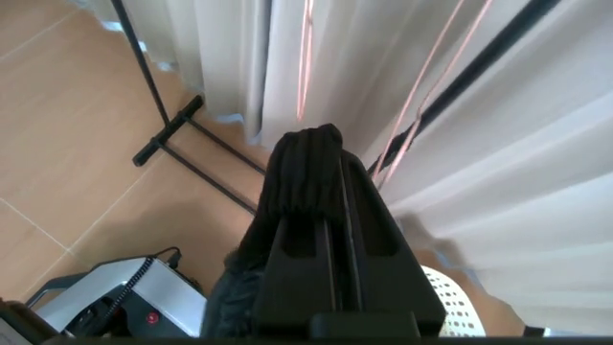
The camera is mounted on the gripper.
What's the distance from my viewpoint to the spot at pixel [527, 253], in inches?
37.5 inches.
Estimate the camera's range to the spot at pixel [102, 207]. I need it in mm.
1212 millimetres.
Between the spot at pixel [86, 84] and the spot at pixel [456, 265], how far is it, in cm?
182.1 centimetres.
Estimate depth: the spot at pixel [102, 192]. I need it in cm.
123.2 centimetres.
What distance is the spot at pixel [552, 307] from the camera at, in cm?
111.9 centimetres.
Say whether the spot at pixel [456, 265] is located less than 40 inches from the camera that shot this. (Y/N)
N.
